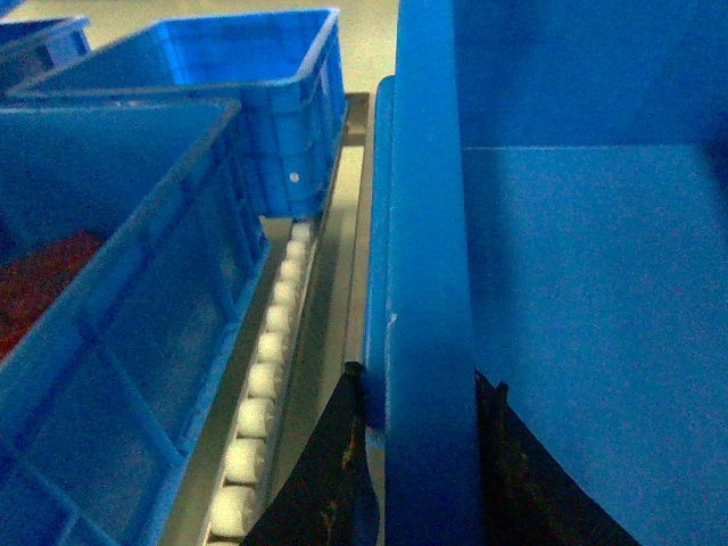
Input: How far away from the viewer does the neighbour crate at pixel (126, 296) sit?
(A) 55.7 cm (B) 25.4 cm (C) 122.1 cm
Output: B
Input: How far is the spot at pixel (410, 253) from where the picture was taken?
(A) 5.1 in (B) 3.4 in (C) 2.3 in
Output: B
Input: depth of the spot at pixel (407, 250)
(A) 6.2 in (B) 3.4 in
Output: B
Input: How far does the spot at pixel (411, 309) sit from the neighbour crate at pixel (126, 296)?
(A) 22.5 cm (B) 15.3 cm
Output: A
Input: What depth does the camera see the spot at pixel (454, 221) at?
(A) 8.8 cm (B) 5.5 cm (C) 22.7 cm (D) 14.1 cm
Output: A
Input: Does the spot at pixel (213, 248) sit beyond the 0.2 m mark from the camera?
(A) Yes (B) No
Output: A
